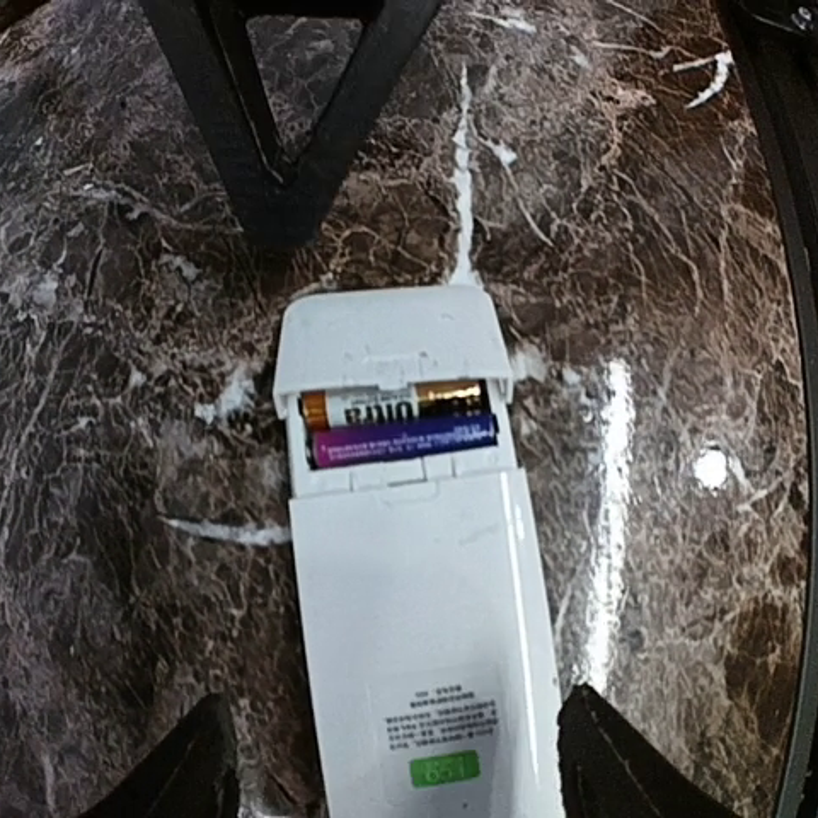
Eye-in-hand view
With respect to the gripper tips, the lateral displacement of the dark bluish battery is 9 millimeters right.
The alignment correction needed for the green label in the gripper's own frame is 13 millimeters right and 28 millimeters down.
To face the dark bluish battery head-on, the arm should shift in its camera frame up.
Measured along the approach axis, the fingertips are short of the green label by 7 millimeters.
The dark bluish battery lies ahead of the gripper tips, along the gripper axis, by 58 millimeters.
